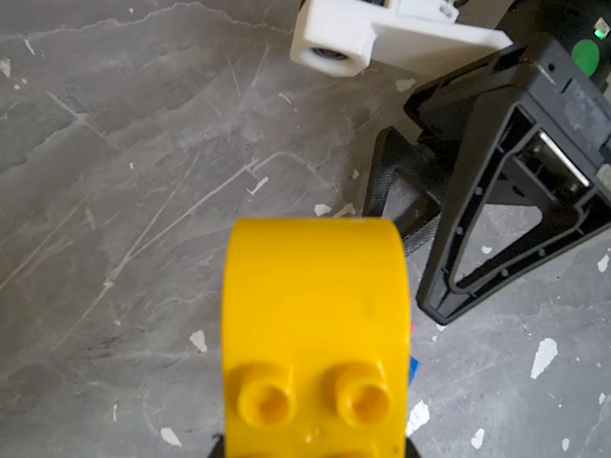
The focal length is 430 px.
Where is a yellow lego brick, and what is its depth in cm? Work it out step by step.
Location: (316, 277)
Edge pixels: (223, 379), (407, 379)
Apparent size = 407 - 223 = 184 px
Real size ~ 3.2 cm
Distance = focal length * real size / apparent size = 430 * 3.2 / 184 = 7.5 cm
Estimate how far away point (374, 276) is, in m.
0.077
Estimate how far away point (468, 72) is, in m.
0.197
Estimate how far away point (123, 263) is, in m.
0.224
